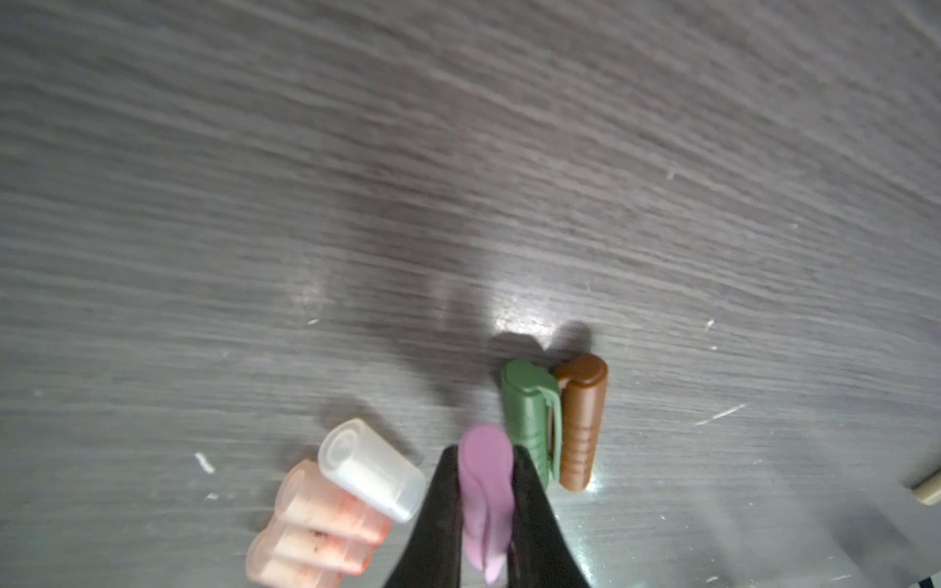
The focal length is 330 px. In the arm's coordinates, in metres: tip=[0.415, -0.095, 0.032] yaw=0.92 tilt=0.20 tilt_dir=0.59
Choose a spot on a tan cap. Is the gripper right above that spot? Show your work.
Tan cap: at (305, 546)
Where the gripper would land: (469, 417)
Error right in the image ≈ -0.059 m
Error up in the image ≈ -0.037 m
Image right, in the arm's axes = (cos(yaw), sin(yaw)) = (cos(0.92), sin(0.92)) = (0.606, 0.796)
Image up, in the arm's axes = (-sin(yaw), cos(yaw)) = (-0.796, 0.606)
Move = error right · image right + error up · image up = -0.059 · (0.606, 0.796) + (-0.037) · (-0.796, 0.606) = (-0.006, -0.069) m
New position = tip + move = (0.415, -0.095) + (-0.006, -0.069) = (0.409, -0.164) m
Length of the move = √((-0.006)² + (-0.069)²) = 0.069 m
Lined up (within 0.02 m)? 0.069 ≥ 0.02, so no
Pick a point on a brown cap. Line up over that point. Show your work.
Brown cap: at (583, 374)
Where the gripper would land: (469, 417)
Error right in the image ≈ 0.033 m
Error up in the image ≈ 0.021 m
Image right, in the arm's axes = (cos(yaw), sin(yaw)) = (cos(0.92), sin(0.92)) = (0.606, 0.796)
Image up, in the arm's axes = (-sin(yaw), cos(yaw)) = (-0.796, 0.606)
Move = error right · image right + error up · image up = 0.033 · (0.606, 0.796) + 0.021 · (-0.796, 0.606) = (0.003, 0.039) m
New position = tip + move = (0.415, -0.095) + (0.003, 0.039) = (0.418, -0.056) m
Length of the move = √(0.003² + 0.039²) = 0.039 m
Lined up already (within 0.02 m)? 0.039 ≥ 0.02, so no
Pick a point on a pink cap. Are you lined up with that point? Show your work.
Pink cap: at (485, 450)
Where the gripper would land: (469, 417)
Error right in the image ≈ 0.000 m
Error up in the image ≈ 0.018 m, ignoring height (the point only appears below the landing spot because of the viewpoint)
Image right, in the arm's axes = (cos(yaw), sin(yaw)) = (cos(0.92), sin(0.92)) = (0.606, 0.796)
Image up, in the arm's axes = (-sin(yaw), cos(yaw)) = (-0.796, 0.606)
Move = error right · image right + error up · image up = 0.000 · (0.606, 0.796) + 0.018 · (-0.796, 0.606) = (-0.014, 0.011) m
New position = tip + move = (0.415, -0.095) + (-0.014, 0.011) = (0.401, -0.084) m
Length of the move = √((-0.014)² + 0.011²) = 0.018 m
Lined up (within 0.02 m)? 0.018 < 0.02, so yes
